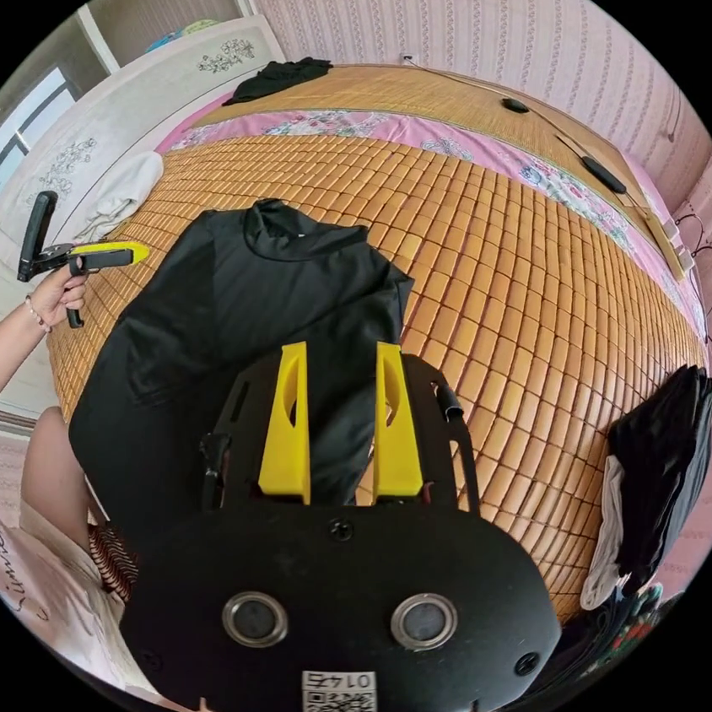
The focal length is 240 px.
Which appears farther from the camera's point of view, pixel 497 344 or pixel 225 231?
pixel 225 231

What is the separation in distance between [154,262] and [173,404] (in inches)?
10.11

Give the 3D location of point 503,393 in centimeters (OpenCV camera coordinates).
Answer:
(13.2, 3.5, 18.9)

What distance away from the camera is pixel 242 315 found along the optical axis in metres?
0.234

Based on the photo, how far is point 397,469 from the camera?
0.064m

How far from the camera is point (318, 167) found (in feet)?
0.978

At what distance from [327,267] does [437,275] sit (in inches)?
4.45

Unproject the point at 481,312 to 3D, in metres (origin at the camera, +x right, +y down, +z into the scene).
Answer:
(0.123, -0.041, 0.211)

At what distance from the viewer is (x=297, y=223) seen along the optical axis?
25.4cm

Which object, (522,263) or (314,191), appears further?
(314,191)

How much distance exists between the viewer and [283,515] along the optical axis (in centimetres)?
4.7

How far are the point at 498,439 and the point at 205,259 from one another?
392 mm

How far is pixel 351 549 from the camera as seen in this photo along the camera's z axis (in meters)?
0.042

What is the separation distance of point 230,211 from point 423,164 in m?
0.302

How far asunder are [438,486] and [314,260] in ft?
0.773

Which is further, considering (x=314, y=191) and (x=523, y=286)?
(x=314, y=191)

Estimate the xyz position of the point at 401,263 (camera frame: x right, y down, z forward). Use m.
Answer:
(0.047, -0.095, 0.231)

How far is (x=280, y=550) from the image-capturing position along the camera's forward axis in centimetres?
4.0

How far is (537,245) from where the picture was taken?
22.7cm

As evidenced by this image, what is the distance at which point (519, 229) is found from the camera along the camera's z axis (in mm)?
235

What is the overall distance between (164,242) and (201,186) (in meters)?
0.147
